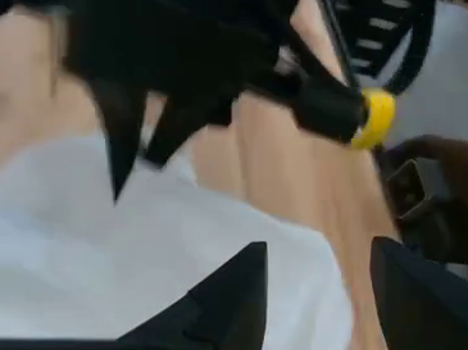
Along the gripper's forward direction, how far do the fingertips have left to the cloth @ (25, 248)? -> About 138 mm.
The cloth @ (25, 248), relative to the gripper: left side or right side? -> Left.
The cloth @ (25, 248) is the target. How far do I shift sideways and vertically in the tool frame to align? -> Left by 176 mm / down by 71 mm.
